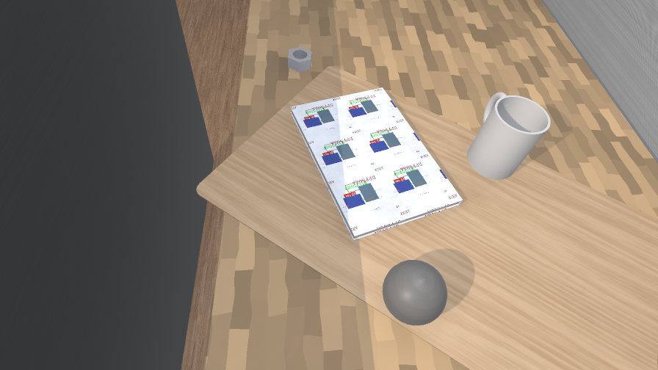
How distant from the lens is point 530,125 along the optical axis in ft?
1.722

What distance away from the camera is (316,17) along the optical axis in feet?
2.471

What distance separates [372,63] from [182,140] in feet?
2.376

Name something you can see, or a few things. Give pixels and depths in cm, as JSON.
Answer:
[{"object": "nut", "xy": [299, 59], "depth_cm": 63.6}, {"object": "mug", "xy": [504, 140], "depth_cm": 49.1}, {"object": "book", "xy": [372, 162], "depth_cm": 52.8}, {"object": "ball", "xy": [415, 292], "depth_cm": 36.9}]

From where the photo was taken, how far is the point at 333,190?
49.5 centimetres

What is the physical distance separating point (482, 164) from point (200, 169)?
1.123 m

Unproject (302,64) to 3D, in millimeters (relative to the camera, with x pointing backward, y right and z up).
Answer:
(-640, -45, 202)

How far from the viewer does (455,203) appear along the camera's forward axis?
51.1 centimetres

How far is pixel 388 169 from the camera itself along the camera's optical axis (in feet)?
1.719

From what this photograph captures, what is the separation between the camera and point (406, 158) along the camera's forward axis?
53.9 centimetres

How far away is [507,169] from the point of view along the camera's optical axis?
529 mm

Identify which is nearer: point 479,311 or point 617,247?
point 479,311

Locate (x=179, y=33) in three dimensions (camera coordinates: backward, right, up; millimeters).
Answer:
(-1128, -443, 449)

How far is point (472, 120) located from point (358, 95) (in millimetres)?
191

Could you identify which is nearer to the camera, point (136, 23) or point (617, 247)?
point (617, 247)

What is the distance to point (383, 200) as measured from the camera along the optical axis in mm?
493

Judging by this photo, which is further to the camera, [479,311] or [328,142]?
[328,142]
